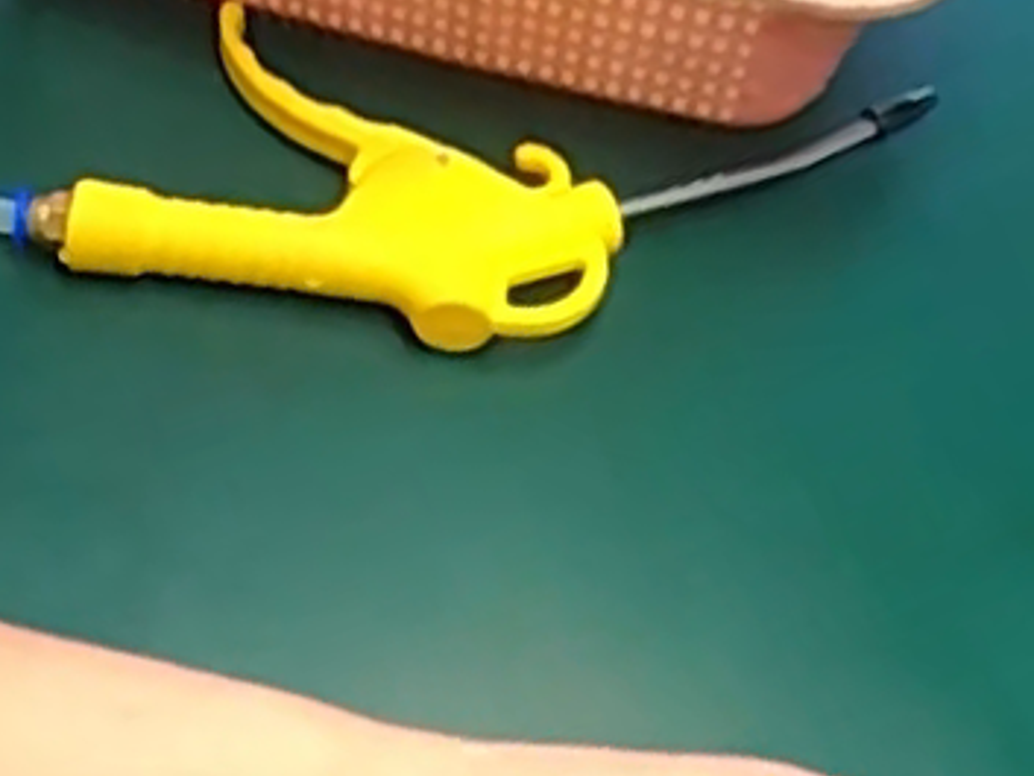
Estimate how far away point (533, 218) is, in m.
0.435
